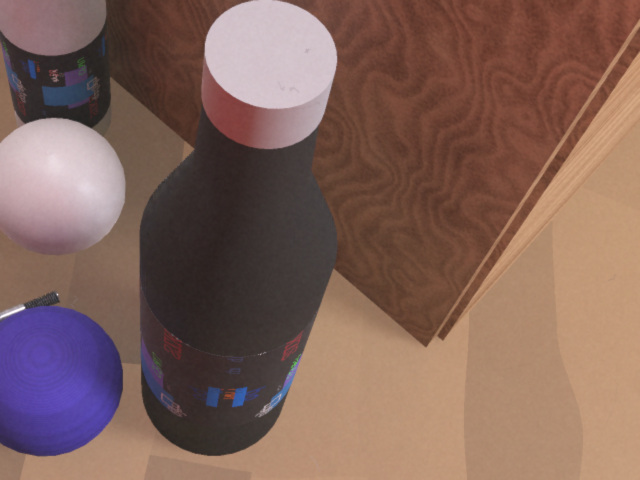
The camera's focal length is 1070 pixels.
**Question:** From the camera, how far is the spot at pixel (195, 317)? Reply in plain English.
**Answer:** The picture puts the spot at pixel (195, 317) at a depth of 310 mm.

**Question:** Which has the larger depth value, the spot at pixel (330, 256) or the ball at pixel (59, 186)? Reply in plain English.
**Answer:** Of the pair the spot at pixel (330, 256) and the ball at pixel (59, 186), the one farther out is the ball at pixel (59, 186).

**Question:** Between the spot at pixel (330, 256) and the spot at pixel (195, 317), how far is it? Reply in plain English.
**Answer:** Measured in 3D, the distance from the spot at pixel (195, 317) to the spot at pixel (330, 256) is 44 mm.

**Question:** Give me the depth of the bottle at pixel (239, 235). Reply in plain English.
**Answer:** Seen from the camera, the bottle at pixel (239, 235) lies at a depth of 285 mm.

**Question:** Give the 3D distance separating the spot at pixel (436, 451) and the spot at pixel (124, 337). Reply in plain English.
**Answer:** The spot at pixel (436, 451) and the spot at pixel (124, 337) are 139 mm apart.

**Question:** If you stretched a string from the spot at pixel (323, 181) straight to the bottle at pixel (239, 235), how long would it be? Reply in plain English.
**Answer:** The bottle at pixel (239, 235) lies at a distance from the spot at pixel (323, 181) of about 150 mm.

**Question:** How far away from the viewer does the spot at pixel (124, 337) sit? Reply in plain English.
**Answer:** The estimated depth of the spot at pixel (124, 337) from the camera is 450 mm.

